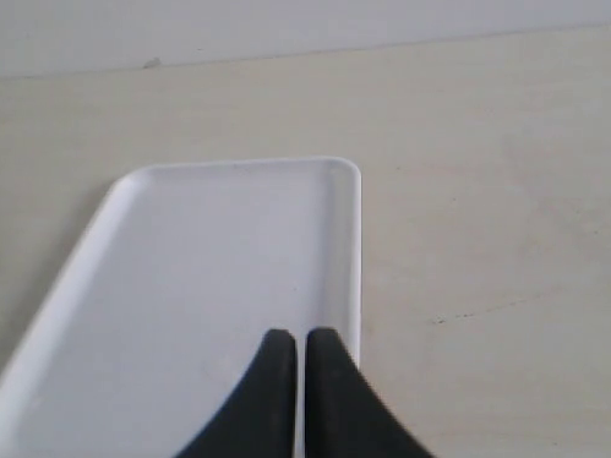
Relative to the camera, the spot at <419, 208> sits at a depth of 0.41 meters.
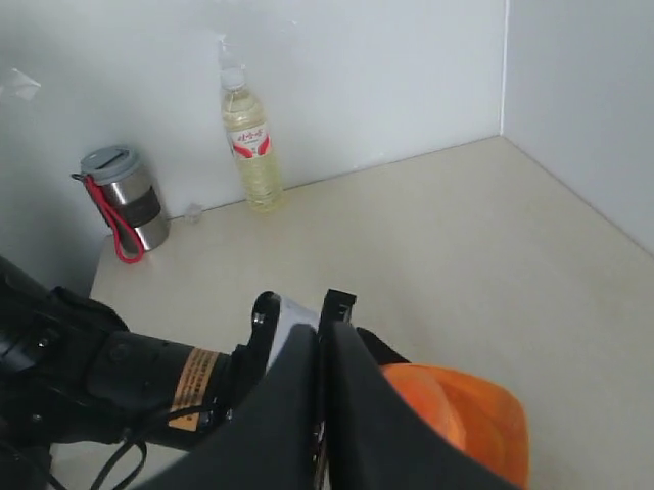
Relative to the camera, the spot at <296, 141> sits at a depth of 0.82 meters.
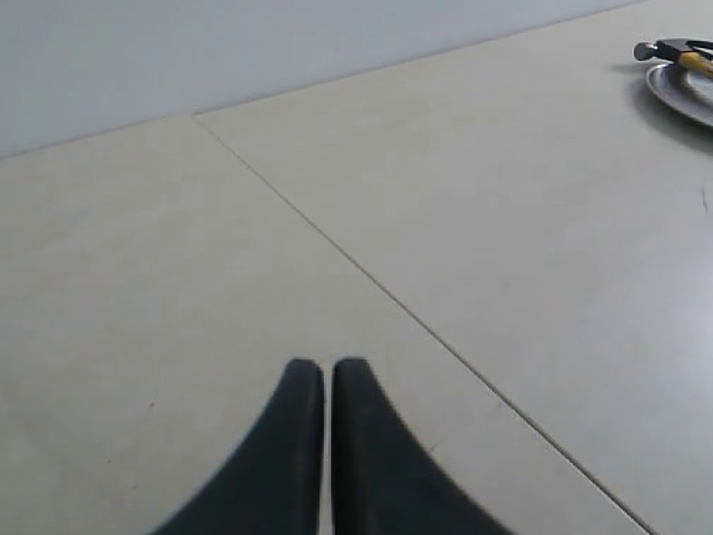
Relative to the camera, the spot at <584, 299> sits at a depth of 0.53 meters.
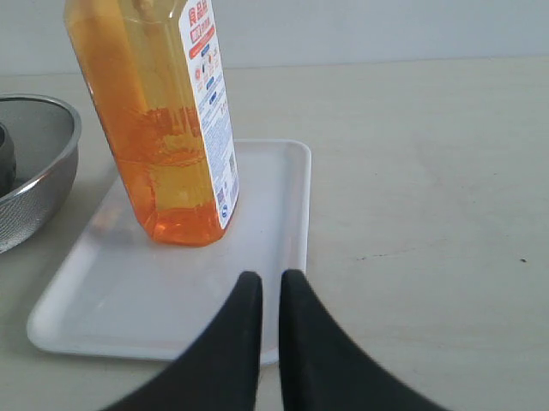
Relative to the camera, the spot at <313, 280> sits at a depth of 0.33 meters.
